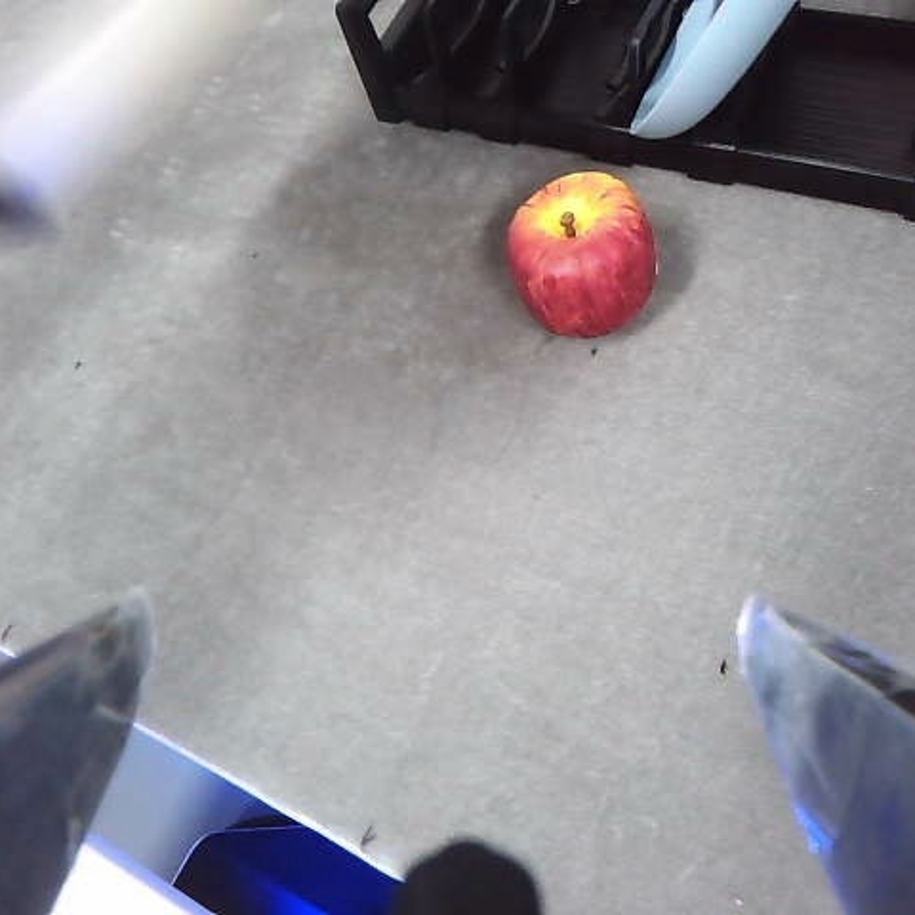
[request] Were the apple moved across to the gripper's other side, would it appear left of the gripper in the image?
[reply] yes
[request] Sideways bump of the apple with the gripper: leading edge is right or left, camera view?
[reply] right
